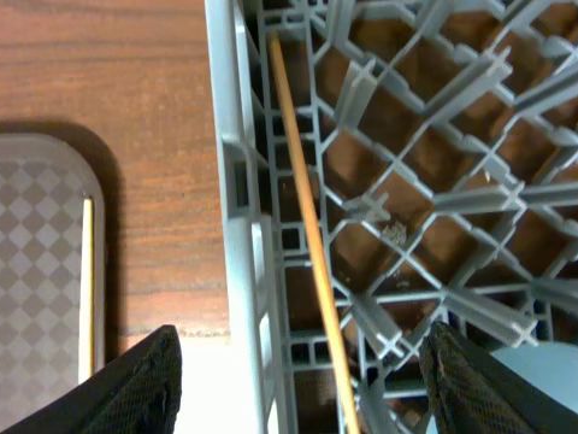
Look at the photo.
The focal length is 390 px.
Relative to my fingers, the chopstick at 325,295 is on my right.
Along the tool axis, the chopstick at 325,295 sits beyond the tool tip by 81 millimeters.
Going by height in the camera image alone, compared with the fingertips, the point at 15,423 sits lower.
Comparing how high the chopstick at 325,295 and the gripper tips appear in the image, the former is higher.
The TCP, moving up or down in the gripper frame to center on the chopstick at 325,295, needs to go 41 millimeters down.
